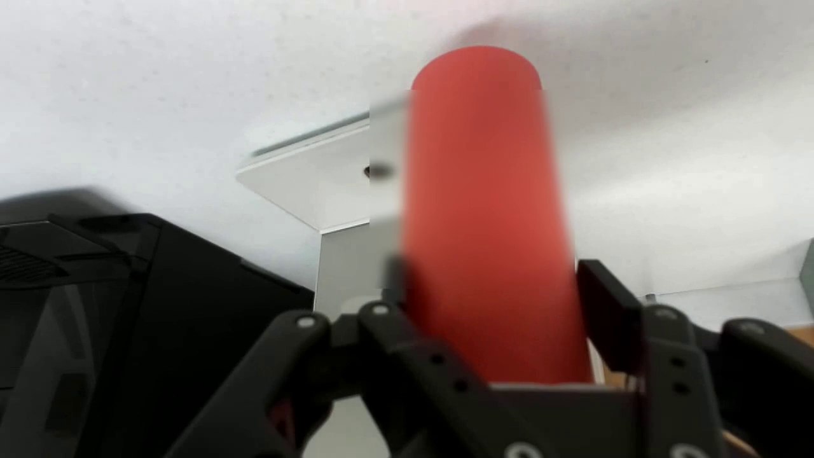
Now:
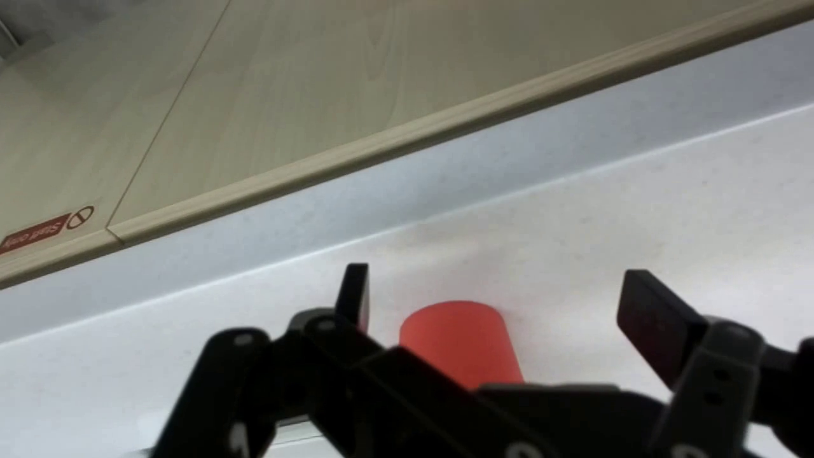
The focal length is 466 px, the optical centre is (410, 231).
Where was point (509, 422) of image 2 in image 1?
on the gripper
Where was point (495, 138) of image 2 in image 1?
out of view
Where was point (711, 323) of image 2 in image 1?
on the gripper
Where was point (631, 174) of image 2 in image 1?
out of view
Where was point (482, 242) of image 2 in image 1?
out of view
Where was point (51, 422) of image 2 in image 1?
[146, 91]
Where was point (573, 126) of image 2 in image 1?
out of view
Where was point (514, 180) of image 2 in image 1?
out of view
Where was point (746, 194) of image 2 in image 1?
out of view
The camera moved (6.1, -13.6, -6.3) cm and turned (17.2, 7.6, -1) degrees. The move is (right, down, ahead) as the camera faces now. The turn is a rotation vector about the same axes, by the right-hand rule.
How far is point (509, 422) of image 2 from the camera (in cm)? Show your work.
Match in image 1: it moves with the camera, so can't triangulate
Depth by eye ~ 7.6 cm
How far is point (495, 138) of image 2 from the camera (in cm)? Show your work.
Match in image 1: out of view, so can't triangulate
Depth by eye ~ 17.8 cm
